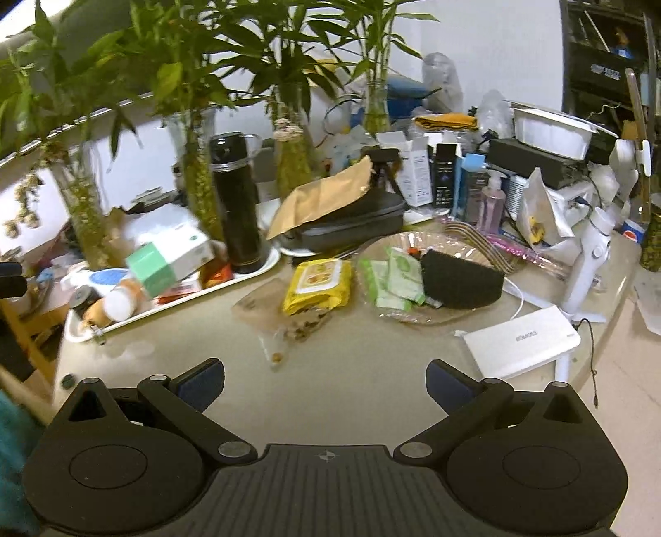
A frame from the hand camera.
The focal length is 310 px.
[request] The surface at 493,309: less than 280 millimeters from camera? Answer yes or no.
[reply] No.
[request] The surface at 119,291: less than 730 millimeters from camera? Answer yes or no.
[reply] Yes.
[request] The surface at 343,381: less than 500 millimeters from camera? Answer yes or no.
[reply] Yes.
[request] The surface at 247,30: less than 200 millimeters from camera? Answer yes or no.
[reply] No.
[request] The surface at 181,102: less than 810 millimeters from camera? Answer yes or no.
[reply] Yes.
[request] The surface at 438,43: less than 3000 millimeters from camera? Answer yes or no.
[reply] Yes.
